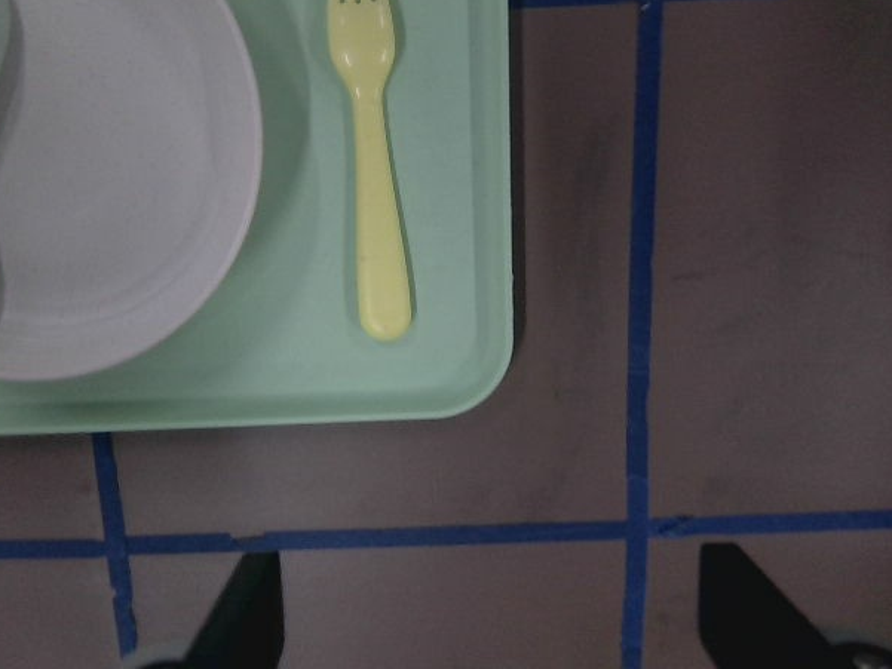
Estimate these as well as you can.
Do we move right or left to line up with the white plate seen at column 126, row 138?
left
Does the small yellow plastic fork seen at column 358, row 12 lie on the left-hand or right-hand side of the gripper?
left
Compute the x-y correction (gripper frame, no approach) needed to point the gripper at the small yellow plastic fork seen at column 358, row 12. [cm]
4.3 centimeters left / 16.3 centimeters up
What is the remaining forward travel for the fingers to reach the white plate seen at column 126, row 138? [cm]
13.3 centimeters
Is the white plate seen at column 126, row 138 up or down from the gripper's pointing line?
up
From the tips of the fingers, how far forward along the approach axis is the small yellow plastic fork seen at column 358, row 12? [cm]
12.5 centimeters
